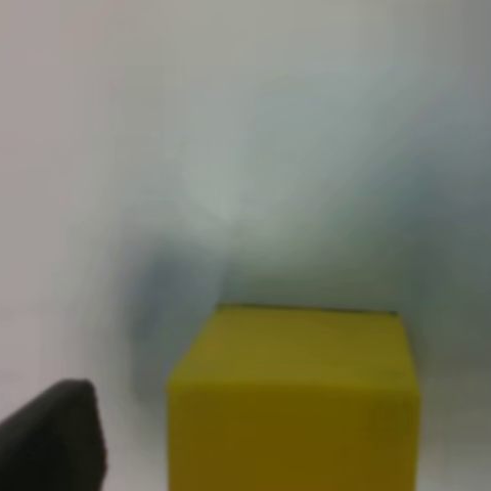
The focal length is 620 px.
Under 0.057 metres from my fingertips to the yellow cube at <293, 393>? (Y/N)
Y.

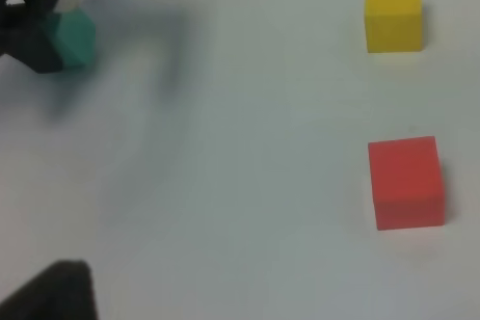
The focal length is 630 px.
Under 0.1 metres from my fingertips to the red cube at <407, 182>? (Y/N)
N.

